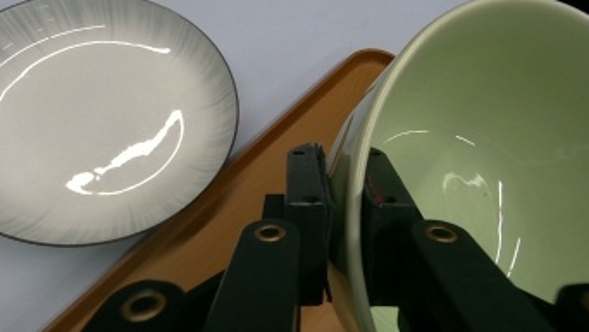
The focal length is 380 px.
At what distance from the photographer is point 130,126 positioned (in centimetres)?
25.8

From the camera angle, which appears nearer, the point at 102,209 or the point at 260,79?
the point at 102,209

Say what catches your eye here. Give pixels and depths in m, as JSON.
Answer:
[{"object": "pale green bowl", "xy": [517, 164], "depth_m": 0.151}, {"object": "wooden tray", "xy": [276, 148], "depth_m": 0.281}]

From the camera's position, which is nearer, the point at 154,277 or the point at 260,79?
the point at 154,277

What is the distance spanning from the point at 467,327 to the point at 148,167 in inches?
9.25

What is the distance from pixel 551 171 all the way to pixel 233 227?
0.183 m

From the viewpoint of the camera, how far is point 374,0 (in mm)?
369

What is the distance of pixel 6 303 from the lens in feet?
0.689

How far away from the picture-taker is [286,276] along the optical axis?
0.061m

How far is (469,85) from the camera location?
13.4 centimetres

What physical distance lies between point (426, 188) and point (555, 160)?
47mm

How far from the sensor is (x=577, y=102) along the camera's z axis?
0.116 m

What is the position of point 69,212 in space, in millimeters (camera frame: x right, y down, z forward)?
(-137, 28, 228)

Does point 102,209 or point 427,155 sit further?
point 102,209

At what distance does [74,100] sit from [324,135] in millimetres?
180

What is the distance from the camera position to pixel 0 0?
0.276 m

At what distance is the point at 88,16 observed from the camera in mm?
267

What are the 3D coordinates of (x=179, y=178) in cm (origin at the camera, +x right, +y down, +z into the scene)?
(-7.6, 0.8, 25.0)
